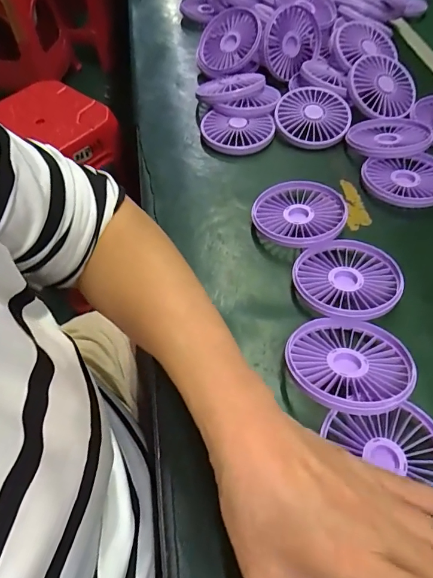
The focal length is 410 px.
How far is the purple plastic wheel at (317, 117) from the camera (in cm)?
49.6
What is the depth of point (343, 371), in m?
0.294
